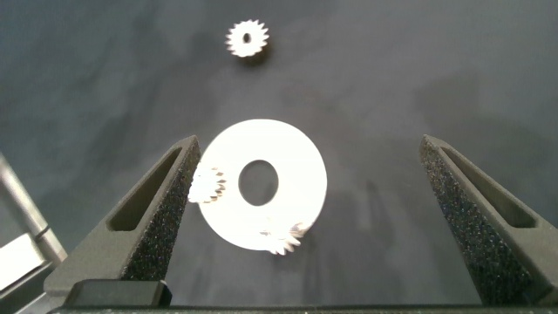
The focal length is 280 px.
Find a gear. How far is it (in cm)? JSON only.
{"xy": [247, 37], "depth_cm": 31.0}
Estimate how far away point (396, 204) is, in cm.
27.6
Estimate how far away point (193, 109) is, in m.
0.332
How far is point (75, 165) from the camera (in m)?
0.355
